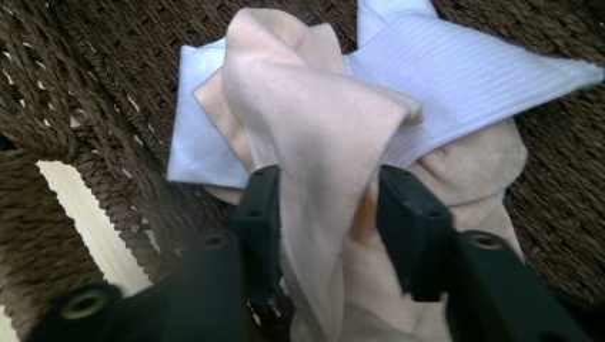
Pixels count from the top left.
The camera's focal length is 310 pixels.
(1) Estimate depth: the white ribbed cloth at (471, 79). In mm, please. No need to be exact. Number only.
Solution: 137
(2) Determine whether the spot at (236, 240) is positioned at a distance of less than 200 mm from the camera.
Solution: Yes
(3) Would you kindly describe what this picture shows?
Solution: A gripper's two black fingers are positioned around a crumpled peach cloth, which lies with a pale bluish-white ribbed cloth on a dark brown woven surface.
(4) Could you tell me how far apart the white ribbed cloth at (471, 79) and the peach cloth at (314, 136) really are? In mm, please. No need to be exact. Number only.
Solution: 90
(5) For my depth test, please say which of the peach cloth at (314, 136) and the spot at (528, 262) is the farther object.
Solution: spot at (528, 262)
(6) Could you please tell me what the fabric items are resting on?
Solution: A dark brown woven surface
